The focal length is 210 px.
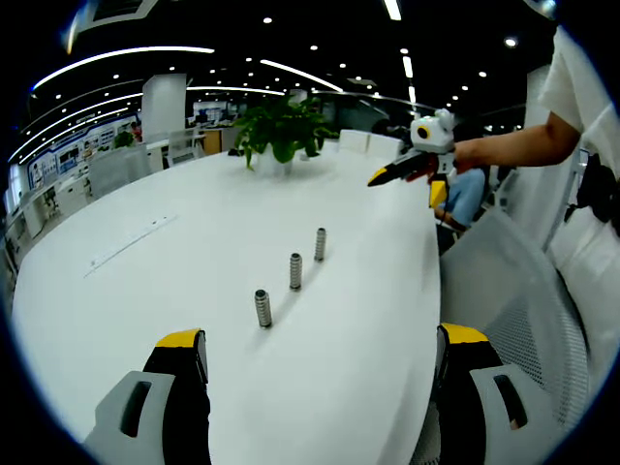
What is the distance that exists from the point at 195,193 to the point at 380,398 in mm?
672

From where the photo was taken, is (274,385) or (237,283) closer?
(274,385)

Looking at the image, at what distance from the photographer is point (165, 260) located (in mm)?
294

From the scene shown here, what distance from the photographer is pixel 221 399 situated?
0.452ft

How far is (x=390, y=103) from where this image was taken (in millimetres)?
4839

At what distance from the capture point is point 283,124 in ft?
1.868

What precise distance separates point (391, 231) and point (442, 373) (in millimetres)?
415

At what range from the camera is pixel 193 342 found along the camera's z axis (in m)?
0.078

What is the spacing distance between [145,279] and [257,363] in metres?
0.240

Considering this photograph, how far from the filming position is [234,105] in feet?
17.187

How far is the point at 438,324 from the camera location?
0.238m

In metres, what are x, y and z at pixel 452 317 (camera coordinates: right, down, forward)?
(0.217, 0.132, 0.259)

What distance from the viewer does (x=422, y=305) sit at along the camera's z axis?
0.268m

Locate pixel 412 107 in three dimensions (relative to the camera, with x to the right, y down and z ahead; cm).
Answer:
(273.4, -372.3, 465.0)

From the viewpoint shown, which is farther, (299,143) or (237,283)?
(299,143)

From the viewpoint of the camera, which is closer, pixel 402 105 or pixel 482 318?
pixel 482 318

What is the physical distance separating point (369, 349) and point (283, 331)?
0.343 ft

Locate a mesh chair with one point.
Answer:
[523, 321]
